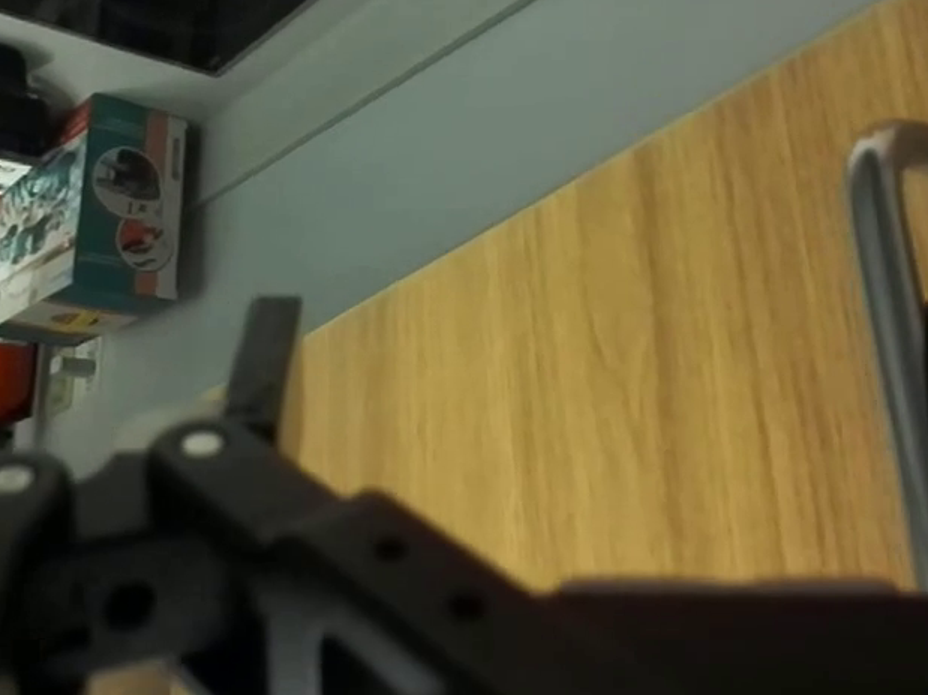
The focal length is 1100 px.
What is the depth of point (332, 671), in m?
0.098
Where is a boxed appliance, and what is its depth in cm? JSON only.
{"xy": [83, 268], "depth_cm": 124.5}
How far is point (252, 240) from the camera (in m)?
1.269
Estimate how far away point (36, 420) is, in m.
1.662
